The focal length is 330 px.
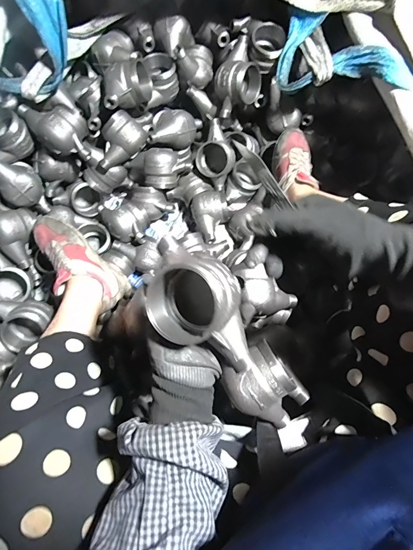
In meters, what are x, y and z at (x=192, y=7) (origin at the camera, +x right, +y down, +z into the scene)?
(-0.037, -0.715, 0.872)

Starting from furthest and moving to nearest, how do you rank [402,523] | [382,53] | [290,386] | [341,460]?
1. [382,53]
2. [290,386]
3. [341,460]
4. [402,523]

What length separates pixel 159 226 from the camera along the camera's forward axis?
0.83 m

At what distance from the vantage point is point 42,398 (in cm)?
38.7

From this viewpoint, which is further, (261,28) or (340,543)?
(261,28)

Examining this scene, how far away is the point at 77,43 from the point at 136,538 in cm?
90.5

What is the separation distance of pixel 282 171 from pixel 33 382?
0.60m

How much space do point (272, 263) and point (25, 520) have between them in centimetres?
33.2

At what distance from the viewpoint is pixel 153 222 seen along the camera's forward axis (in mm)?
829

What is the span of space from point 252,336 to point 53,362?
297 mm

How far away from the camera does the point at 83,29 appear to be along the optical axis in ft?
2.40

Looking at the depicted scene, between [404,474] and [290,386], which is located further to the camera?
[290,386]

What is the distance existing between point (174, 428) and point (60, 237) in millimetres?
480

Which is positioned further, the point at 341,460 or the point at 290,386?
the point at 290,386

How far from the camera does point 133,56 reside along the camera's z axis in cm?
73.1

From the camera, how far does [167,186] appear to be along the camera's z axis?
0.77 metres

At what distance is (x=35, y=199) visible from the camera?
2.328 feet

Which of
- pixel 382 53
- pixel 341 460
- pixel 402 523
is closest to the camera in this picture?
pixel 402 523

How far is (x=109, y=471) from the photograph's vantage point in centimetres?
35.3

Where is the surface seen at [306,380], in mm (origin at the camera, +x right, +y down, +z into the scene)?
(155, 163, 503)

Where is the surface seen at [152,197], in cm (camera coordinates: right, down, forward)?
(-12.8, -18.4, 77.7)

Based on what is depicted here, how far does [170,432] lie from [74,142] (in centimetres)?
60.9

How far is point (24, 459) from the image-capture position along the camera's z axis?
326 mm
